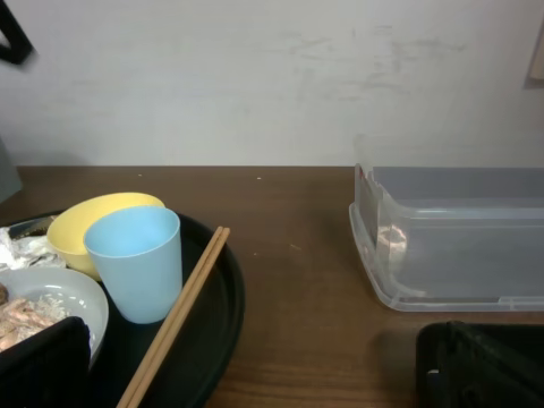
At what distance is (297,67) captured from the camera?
0.549 m

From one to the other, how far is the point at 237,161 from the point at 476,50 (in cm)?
39.2

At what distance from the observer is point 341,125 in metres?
0.589

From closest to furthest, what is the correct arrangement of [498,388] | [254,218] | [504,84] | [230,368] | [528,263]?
[498,388] → [230,368] → [528,263] → [254,218] → [504,84]

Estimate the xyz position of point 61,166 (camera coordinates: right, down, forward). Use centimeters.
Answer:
(-38.5, -7.0, 66.0)

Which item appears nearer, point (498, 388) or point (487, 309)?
point (498, 388)

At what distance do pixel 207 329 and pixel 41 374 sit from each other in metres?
0.251

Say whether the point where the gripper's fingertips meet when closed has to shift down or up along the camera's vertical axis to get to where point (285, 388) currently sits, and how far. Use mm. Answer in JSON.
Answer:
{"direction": "down", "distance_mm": 101}

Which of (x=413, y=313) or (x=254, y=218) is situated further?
(x=254, y=218)

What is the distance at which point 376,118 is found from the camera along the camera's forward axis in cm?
57.8

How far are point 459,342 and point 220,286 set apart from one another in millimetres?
294

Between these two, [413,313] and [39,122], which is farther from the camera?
[39,122]

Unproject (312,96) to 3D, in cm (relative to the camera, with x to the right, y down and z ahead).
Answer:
(6.2, -16.5, 56.9)

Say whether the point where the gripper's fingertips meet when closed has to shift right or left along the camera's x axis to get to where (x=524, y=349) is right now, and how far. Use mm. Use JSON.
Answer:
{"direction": "right", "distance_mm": 182}

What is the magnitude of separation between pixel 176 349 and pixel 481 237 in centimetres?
25.9

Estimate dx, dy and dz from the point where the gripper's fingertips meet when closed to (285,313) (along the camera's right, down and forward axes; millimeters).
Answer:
(14, 65, 239)

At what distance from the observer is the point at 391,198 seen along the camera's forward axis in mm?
295

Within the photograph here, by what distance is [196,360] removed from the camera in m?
0.287

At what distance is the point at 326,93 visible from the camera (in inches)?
22.22

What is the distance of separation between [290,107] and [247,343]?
0.387 m

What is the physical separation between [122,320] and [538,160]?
1.678 feet

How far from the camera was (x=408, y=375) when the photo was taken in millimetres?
277

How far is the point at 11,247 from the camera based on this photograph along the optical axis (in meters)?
0.369

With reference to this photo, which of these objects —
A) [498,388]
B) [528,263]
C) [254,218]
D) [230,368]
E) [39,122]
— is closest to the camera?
[498,388]

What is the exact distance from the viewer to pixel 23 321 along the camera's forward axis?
29.5 cm

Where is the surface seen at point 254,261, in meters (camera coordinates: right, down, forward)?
(-0.019, 0.063, 0.403)

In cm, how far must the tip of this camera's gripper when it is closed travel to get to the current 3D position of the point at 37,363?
5.0
